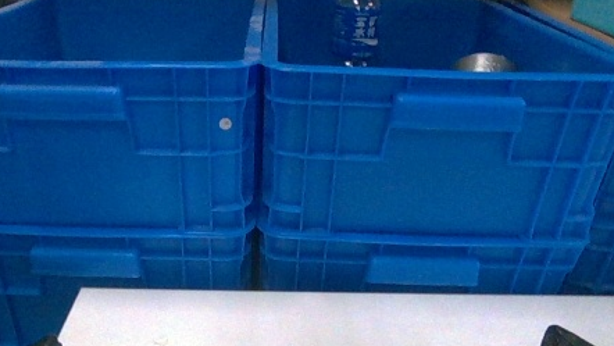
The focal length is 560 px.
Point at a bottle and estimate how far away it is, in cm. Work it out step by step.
Pixel: (354, 15)
Edges: (335, 13), (378, 16)
Span in pixels = √((378 − 335)² + (16 − 13)²) = 43 px
Actual span ≈ 5.6 cm
Depth = focal length × actual span ÷ span in pixels = 560 × 5.6 ÷ 43 = 72.9 cm
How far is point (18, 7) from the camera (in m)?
0.683
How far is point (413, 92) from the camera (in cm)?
44.8
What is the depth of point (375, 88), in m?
0.449
